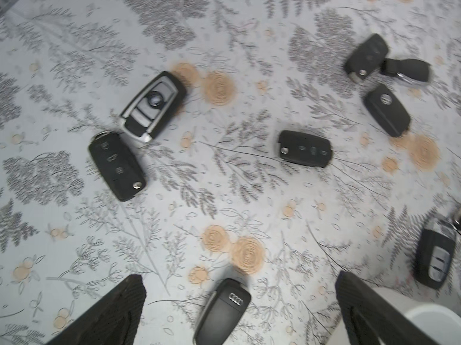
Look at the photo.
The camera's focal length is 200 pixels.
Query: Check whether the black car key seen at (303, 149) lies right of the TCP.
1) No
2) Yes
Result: 2)
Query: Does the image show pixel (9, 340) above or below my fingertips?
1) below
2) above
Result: 1)
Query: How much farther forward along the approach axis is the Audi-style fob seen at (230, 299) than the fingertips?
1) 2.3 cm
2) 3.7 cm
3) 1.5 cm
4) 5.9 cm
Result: 4)
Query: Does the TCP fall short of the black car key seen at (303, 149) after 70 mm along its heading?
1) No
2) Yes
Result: 2)
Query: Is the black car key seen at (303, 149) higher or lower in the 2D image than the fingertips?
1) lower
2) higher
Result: 2)
